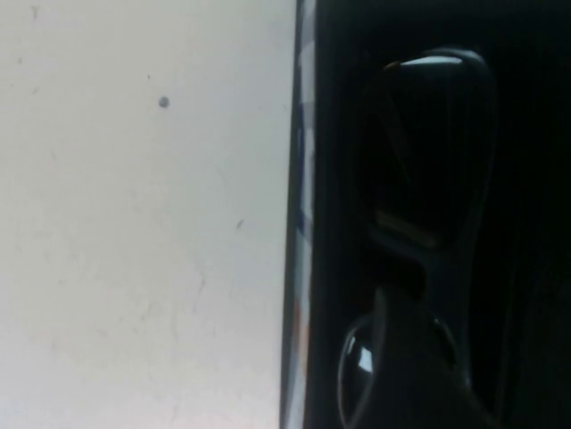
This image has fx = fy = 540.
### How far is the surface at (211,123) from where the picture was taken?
That's 17.0 centimeters.

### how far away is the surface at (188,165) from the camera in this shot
It's 17.1 centimeters away.

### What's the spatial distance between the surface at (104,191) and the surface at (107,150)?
I get 1.3 centimeters.

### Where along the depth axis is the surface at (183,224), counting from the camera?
Around 17.4 centimeters.

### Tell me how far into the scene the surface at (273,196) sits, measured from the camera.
Maybe 17.4 centimeters.

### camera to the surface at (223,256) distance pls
That's 17.6 centimeters.

